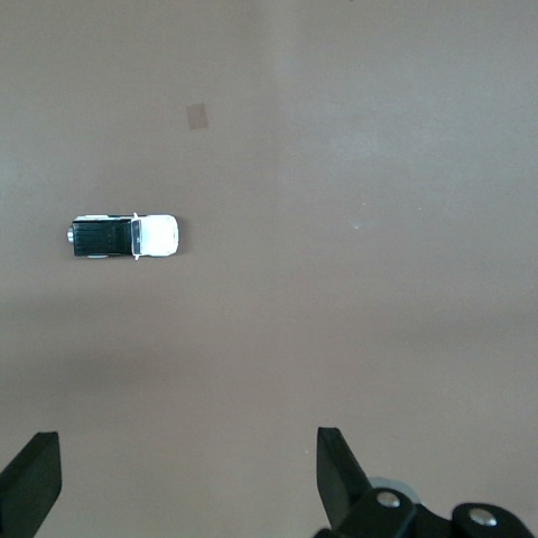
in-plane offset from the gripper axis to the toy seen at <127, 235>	Left: 10.0 cm, then up: 7.6 cm.
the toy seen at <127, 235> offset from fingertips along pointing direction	36.4 cm.
